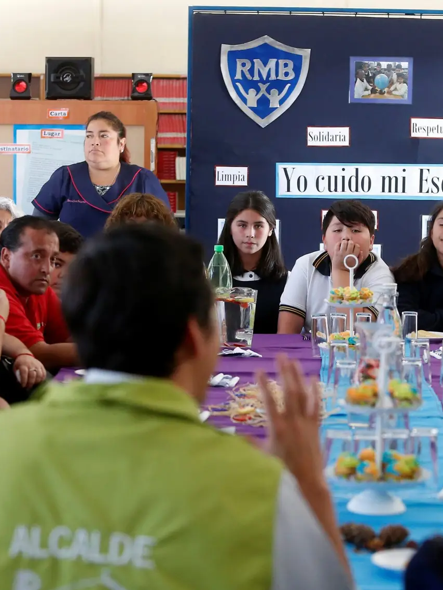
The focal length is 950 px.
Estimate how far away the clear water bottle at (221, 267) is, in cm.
416.8
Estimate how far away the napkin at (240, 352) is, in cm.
352.3
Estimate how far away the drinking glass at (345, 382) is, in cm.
250.4
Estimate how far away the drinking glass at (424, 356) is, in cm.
291.4
